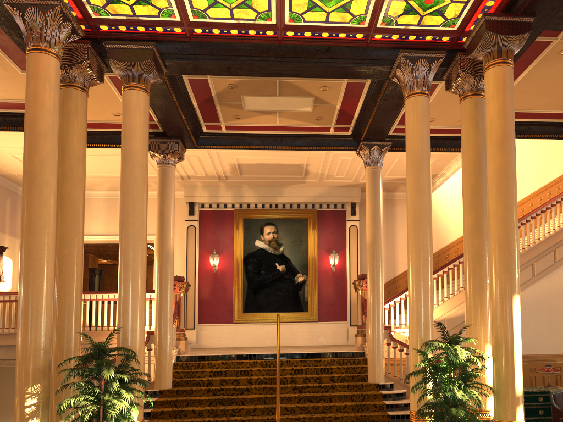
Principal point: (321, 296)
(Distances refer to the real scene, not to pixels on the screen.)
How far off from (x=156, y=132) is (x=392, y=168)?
6123mm

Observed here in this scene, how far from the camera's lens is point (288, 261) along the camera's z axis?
14581 millimetres

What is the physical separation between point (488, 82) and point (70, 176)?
218 inches

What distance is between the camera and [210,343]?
14.2 metres

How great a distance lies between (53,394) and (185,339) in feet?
15.0

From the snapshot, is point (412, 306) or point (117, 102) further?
point (117, 102)

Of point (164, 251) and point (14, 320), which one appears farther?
point (14, 320)

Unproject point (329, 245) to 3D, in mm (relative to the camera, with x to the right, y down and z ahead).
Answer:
(301, -1566, 14734)

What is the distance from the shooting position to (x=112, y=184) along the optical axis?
13.8 metres

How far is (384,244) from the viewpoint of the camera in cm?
1513

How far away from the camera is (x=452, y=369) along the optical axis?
574 cm

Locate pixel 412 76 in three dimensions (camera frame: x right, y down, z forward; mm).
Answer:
(1274, -3102, 6735)

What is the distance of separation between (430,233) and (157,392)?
19.5 ft

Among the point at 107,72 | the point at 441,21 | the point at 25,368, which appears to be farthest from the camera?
the point at 107,72

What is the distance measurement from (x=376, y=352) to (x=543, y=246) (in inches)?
202

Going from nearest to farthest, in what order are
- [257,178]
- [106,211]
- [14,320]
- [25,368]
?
[25,368] < [14,320] < [257,178] < [106,211]

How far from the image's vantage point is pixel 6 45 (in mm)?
6836

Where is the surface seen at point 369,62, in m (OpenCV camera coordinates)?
(0.69, -3.42, 6.99)

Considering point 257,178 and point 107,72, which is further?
point 257,178

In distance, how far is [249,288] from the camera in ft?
47.3

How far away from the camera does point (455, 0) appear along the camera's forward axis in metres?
6.05

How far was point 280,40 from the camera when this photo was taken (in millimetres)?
6729

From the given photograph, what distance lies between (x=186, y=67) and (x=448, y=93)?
4.52 metres
